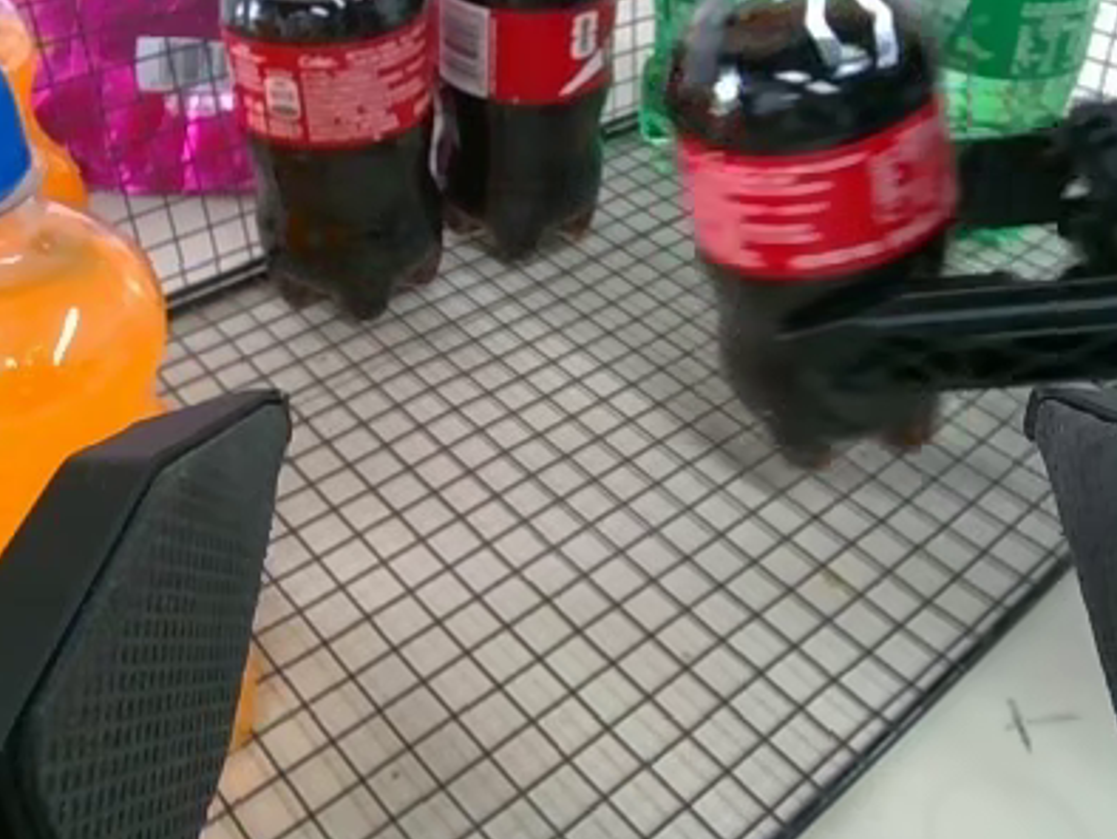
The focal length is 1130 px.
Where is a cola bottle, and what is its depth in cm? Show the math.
Position in the image: (800, 97)
Opposite edges: (681, 157), (937, 107)
Size in the image = sqrt((937 - 681)^2 + (157 - 107)^2) = 261 px
Actual size ≈ 5.7 cm
Distance from the camera = focal length * actual size / size in the image = 1130 * 5.7 / 261 = 24.7 cm
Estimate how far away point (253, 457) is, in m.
0.095
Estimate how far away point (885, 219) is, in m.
0.249
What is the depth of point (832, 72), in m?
0.236
